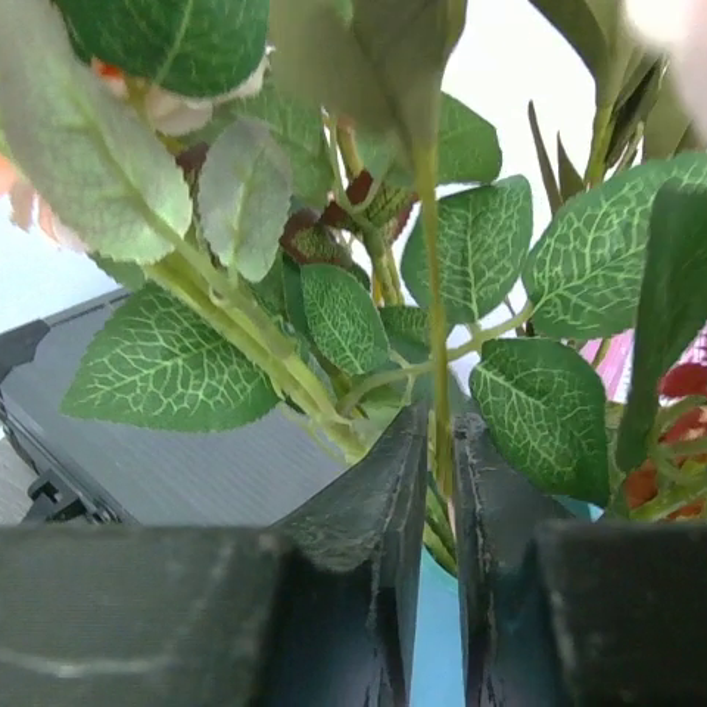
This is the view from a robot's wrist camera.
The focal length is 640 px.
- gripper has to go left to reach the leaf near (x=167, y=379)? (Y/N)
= Y.
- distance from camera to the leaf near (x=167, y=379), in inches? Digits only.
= 4.5
